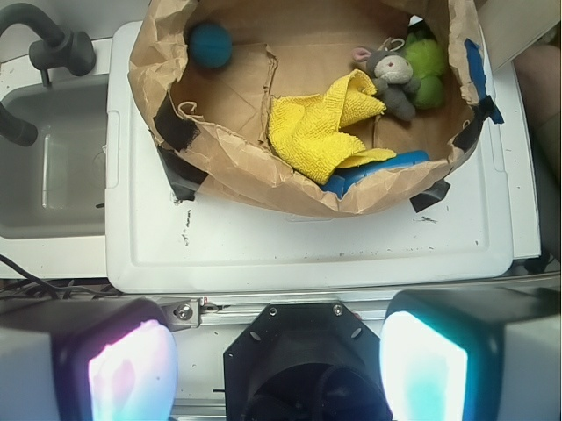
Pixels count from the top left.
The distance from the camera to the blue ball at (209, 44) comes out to 0.261 metres.
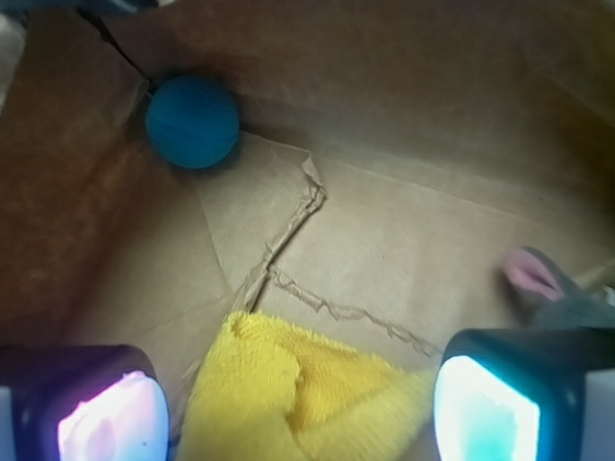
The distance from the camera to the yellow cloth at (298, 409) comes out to 0.096 metres.
